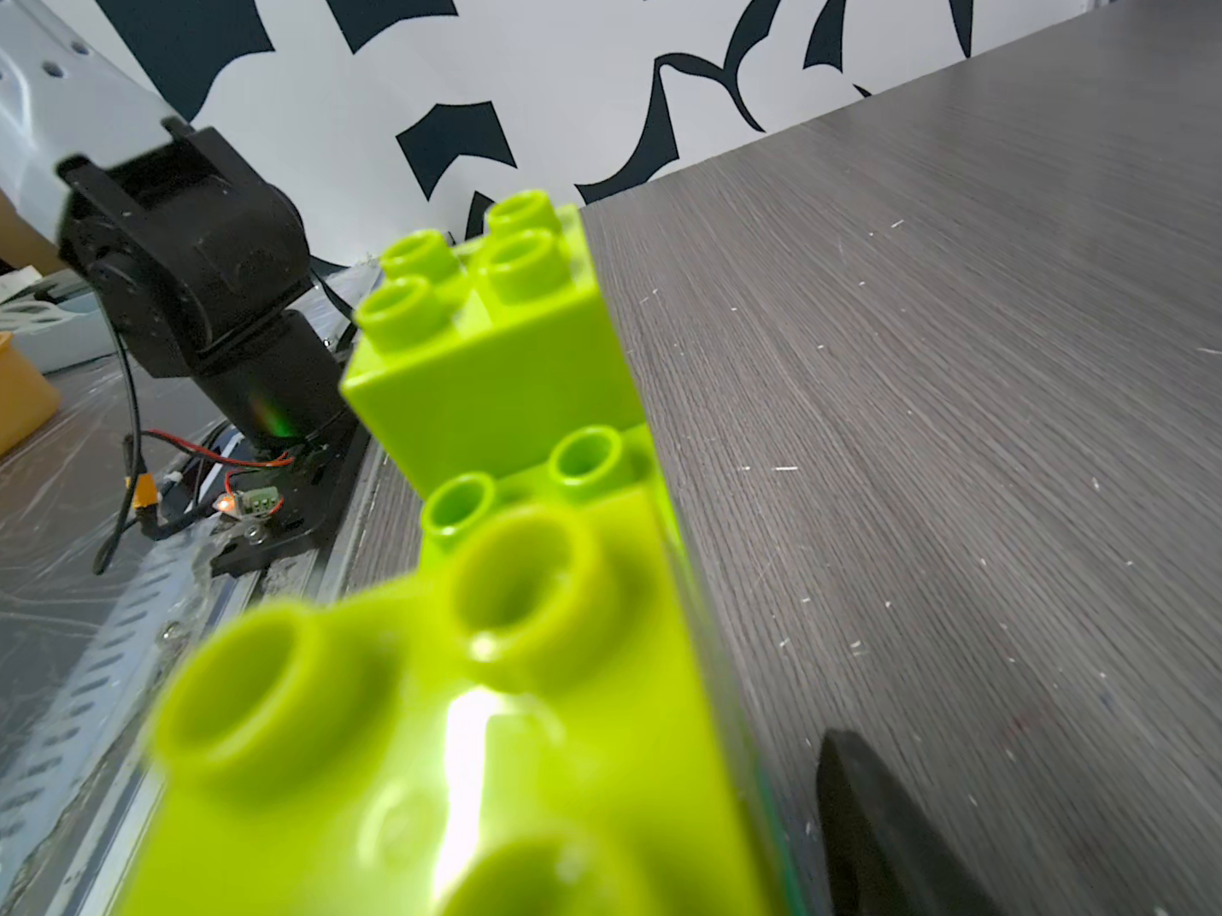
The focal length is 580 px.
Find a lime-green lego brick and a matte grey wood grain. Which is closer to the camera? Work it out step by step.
Lime-green lego brick: at (489, 363), depth ≈ 6.7 cm
Matte grey wood grain: at (1082, 551), depth ≈ 17.9 cm
Comparison: 6.7 < 17.9
Answer: lime-green lego brick
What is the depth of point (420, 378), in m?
0.07
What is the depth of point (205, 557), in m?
0.30
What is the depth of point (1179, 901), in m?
0.12
